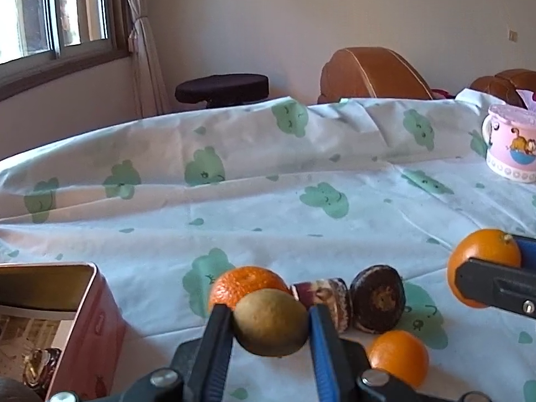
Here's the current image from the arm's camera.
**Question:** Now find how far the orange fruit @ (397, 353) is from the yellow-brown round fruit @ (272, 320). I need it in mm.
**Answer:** about 77 mm

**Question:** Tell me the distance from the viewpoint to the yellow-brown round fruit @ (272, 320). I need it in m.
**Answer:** about 0.107 m

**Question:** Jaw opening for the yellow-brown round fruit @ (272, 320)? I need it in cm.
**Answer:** about 2.4 cm

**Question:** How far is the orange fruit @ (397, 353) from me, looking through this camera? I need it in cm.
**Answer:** about 14.6 cm

